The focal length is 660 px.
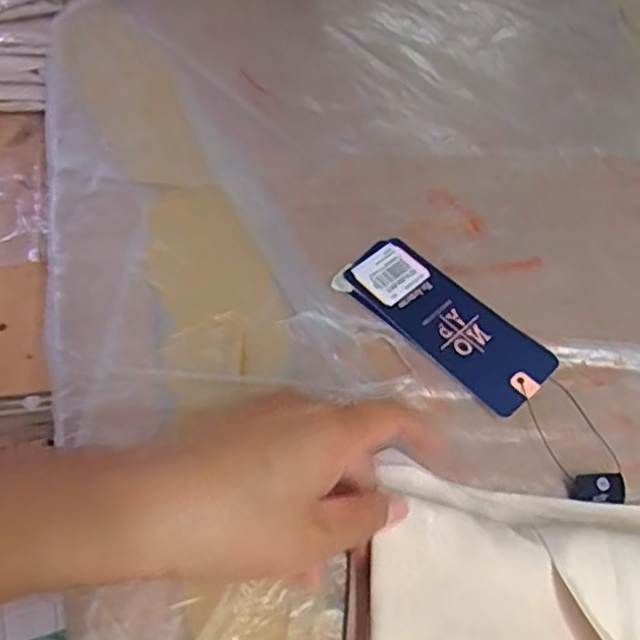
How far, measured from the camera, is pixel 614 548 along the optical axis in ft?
0.896

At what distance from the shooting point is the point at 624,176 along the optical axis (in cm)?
40.6

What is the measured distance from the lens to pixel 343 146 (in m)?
0.424

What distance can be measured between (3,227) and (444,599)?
1.735ft

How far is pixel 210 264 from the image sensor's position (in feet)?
1.219

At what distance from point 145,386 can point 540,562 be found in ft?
0.642

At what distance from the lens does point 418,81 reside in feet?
1.497

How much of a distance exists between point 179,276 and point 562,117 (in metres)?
0.271

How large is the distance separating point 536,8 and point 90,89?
12.98 inches

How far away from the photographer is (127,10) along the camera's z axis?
0.473m

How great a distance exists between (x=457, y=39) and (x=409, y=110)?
0.261 feet

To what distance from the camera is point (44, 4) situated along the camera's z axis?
0.615 meters

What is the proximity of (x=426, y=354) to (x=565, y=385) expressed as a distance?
0.074 metres

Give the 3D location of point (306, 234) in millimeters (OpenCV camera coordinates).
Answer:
(-8, -50, 384)

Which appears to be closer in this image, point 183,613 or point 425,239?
point 183,613

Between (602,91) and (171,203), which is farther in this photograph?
(602,91)

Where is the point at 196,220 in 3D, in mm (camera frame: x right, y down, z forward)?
(-72, -58, 388)

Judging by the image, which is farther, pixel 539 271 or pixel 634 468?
pixel 539 271

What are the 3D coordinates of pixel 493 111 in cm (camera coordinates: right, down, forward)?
(11.5, -13.8, 44.0)

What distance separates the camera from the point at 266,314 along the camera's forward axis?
1.172 ft

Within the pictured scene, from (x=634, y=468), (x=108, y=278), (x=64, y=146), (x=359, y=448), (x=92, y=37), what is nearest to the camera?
(x=359, y=448)

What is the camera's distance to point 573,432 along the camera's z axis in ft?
1.091

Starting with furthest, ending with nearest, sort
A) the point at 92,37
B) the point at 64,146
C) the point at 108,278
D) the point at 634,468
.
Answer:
the point at 92,37 → the point at 64,146 → the point at 108,278 → the point at 634,468
